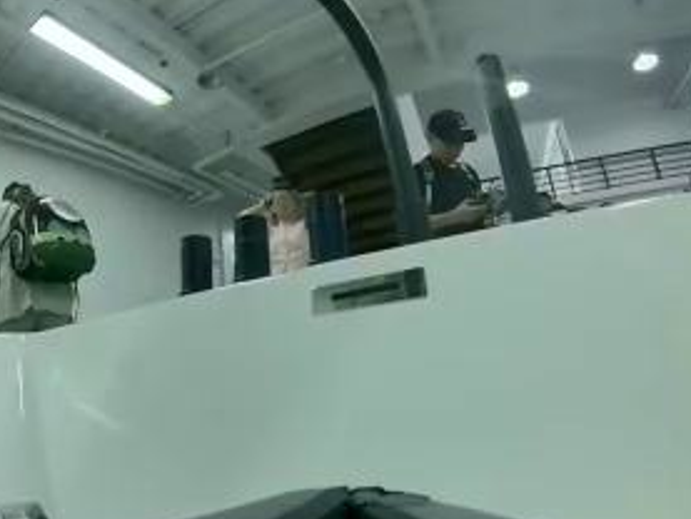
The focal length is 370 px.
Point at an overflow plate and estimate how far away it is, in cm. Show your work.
Pixel: (370, 288)
Endpoints: (313, 301), (426, 281)
Apparent span = √((426 - 313)² + (301 - 281)²) = 115 px
Real span ≈ 10.8 cm
Distance from the camera = focal length · real span / apparent span = 370 · 10.8 / 115 = 34.7 cm
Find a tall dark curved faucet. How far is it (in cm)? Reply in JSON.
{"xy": [357, 48], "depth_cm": 37.7}
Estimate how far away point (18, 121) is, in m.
2.281
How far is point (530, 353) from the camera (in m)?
0.272
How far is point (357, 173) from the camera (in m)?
4.047
